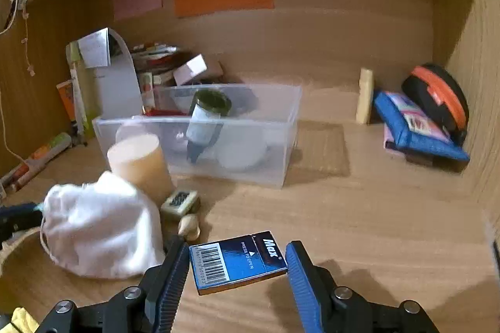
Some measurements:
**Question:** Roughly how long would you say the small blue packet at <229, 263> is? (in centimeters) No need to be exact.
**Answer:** Approximately 4 cm.

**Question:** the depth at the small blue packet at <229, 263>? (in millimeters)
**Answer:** The small blue packet at <229, 263> sits about 112 mm away.

